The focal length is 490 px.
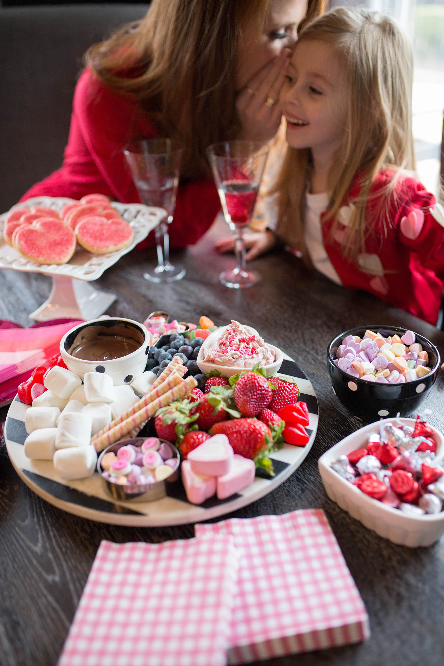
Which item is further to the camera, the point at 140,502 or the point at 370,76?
the point at 370,76

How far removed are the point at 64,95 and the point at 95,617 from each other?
233cm

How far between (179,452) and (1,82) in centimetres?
219

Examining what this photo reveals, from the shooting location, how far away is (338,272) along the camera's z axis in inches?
58.3

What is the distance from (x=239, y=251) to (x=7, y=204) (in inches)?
61.2

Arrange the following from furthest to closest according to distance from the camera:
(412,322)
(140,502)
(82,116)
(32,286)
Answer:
(82,116) > (32,286) > (412,322) > (140,502)

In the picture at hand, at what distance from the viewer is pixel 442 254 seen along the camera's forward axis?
127 centimetres

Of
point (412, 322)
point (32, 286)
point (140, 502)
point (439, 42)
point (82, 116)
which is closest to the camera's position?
point (140, 502)

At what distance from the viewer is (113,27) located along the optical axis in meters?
2.24

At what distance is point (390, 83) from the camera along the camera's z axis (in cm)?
131

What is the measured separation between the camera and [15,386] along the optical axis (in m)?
1.00

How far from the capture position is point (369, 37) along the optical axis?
1269 mm

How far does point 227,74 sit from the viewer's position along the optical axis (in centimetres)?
156

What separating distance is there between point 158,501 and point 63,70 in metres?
2.22

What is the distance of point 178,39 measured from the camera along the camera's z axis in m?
1.49

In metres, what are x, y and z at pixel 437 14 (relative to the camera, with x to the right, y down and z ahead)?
(1.02, -1.51, 2.30)

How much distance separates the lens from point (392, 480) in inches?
27.0

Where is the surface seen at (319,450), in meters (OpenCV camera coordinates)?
(0.17, 0.20, 0.85)

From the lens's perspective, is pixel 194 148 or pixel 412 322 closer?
pixel 412 322

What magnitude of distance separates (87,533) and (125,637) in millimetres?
195

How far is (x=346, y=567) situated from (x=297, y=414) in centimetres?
25

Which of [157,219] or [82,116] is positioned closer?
[157,219]

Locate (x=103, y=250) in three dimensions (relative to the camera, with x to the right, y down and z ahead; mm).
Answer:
(-299, -208, 1225)
